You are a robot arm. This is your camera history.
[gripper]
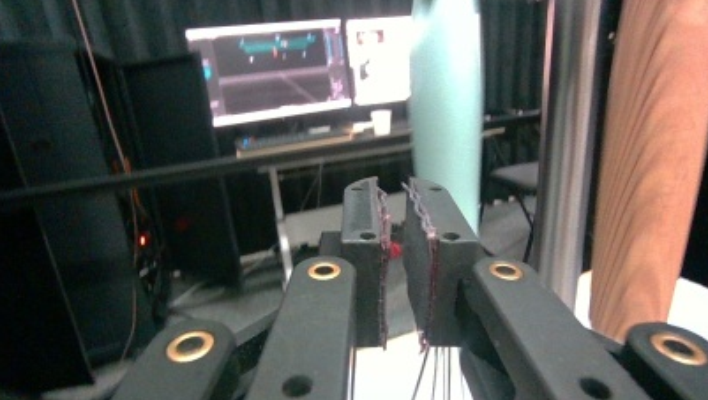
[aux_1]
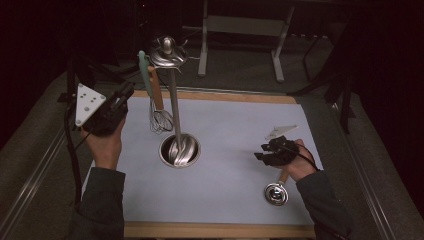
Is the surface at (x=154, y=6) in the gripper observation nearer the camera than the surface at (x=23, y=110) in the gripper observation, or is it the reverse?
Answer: The surface at (x=23, y=110) in the gripper observation
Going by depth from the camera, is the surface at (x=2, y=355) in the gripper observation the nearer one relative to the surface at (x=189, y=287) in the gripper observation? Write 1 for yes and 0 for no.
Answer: 1
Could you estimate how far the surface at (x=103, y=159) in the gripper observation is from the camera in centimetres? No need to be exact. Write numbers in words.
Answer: One hundred twenty-two centimetres
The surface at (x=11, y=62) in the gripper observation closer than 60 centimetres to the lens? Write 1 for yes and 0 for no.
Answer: 0
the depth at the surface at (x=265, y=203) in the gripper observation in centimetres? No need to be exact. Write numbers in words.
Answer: One hundred ninety-eight centimetres
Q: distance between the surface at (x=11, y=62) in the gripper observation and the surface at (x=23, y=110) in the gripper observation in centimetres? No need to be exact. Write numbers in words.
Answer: Thirteen centimetres
